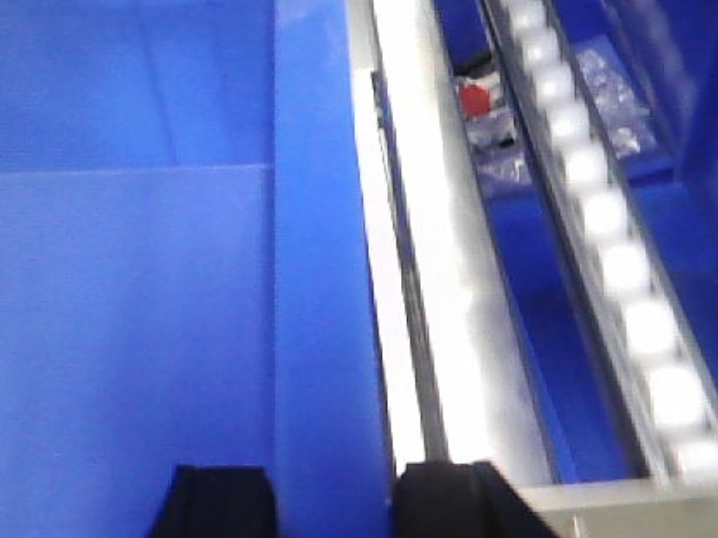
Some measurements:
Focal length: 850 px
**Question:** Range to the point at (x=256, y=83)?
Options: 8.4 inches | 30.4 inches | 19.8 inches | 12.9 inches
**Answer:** 12.9 inches

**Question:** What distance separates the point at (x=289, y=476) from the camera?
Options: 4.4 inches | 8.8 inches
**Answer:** 4.4 inches

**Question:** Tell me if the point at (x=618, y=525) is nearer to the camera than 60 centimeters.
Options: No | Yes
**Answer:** Yes

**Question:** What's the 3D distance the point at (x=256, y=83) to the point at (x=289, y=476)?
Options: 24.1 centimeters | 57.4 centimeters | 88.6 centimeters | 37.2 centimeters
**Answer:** 24.1 centimeters

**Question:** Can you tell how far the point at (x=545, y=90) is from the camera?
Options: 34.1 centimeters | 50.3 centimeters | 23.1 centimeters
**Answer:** 50.3 centimeters

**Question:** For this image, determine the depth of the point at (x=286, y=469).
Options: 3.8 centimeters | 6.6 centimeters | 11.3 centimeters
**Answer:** 11.3 centimeters

